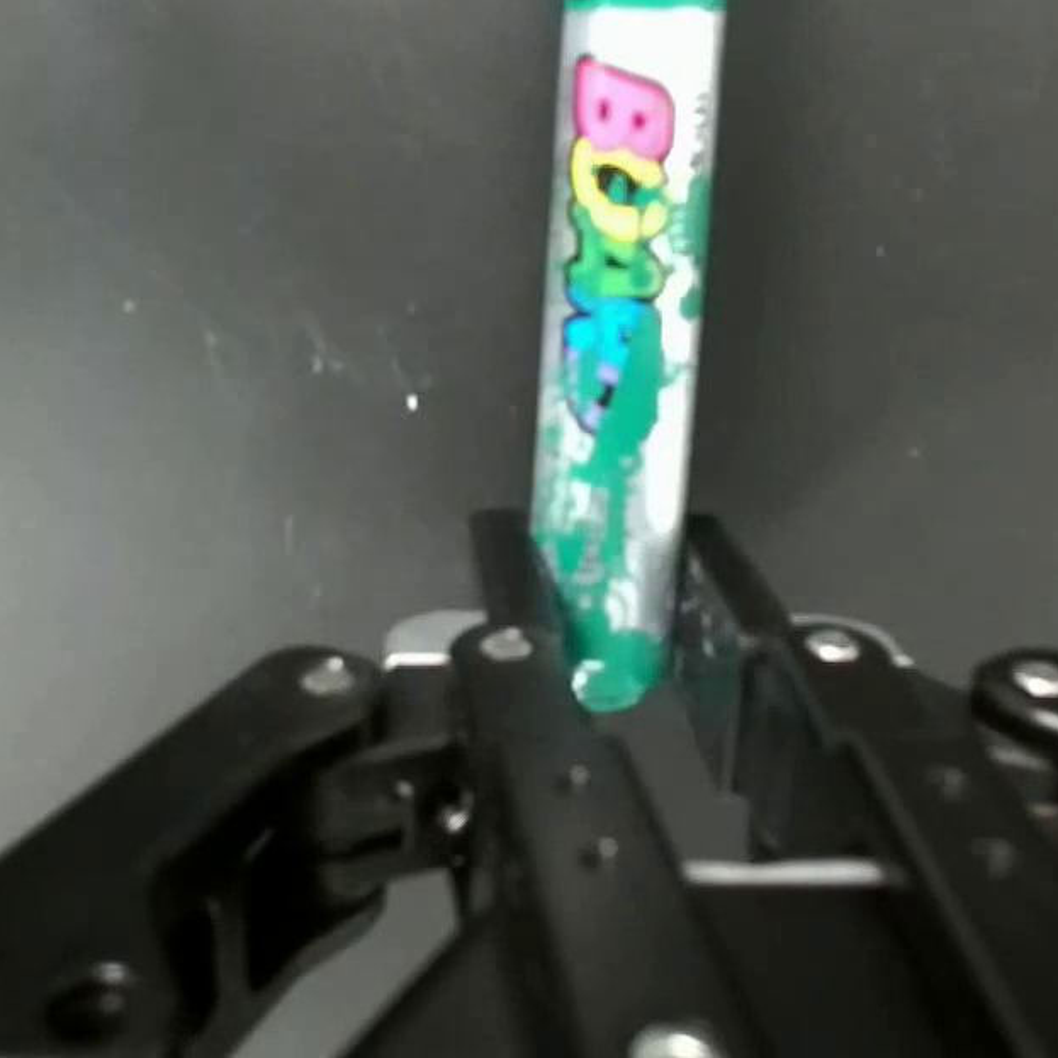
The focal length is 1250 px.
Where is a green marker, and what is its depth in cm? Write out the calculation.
Pixel: (639, 228)
Endpoints: (548, 266), (702, 277)
Apparent size = √((702 − 548)² + (277 − 266)²) = 154 px
True size ≈ 1.8 cm
Depth = focal length × true size / apparent size = 1250 × 1.8 / 154 = 14.6 cm
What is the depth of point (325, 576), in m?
0.193
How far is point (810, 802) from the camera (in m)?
0.115
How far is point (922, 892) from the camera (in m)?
0.086
